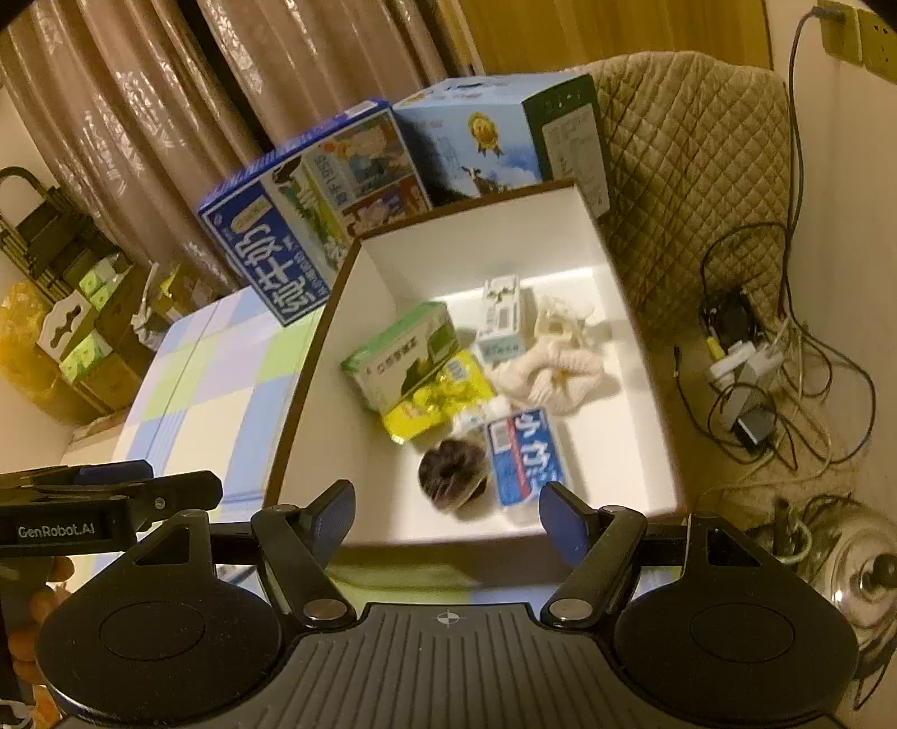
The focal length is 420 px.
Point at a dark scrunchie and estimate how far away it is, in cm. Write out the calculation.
Position in the image: (452, 474)
Edges: (423, 493), (485, 450)
Span in pixels = sqrt((485 - 423)^2 + (493 - 450)^2) = 75 px
Physical span ≈ 6.0 cm
Distance = focal length * physical span / span in pixels = 420 * 6.0 / 75 = 33.6 cm
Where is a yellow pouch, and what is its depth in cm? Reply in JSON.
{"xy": [440, 401], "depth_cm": 38.8}
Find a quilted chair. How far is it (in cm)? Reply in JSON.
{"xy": [696, 169], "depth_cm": 50.9}
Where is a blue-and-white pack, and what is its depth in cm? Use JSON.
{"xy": [525, 456], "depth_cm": 30.8}
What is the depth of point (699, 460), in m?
0.586
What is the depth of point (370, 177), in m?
0.494
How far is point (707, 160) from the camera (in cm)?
49.6
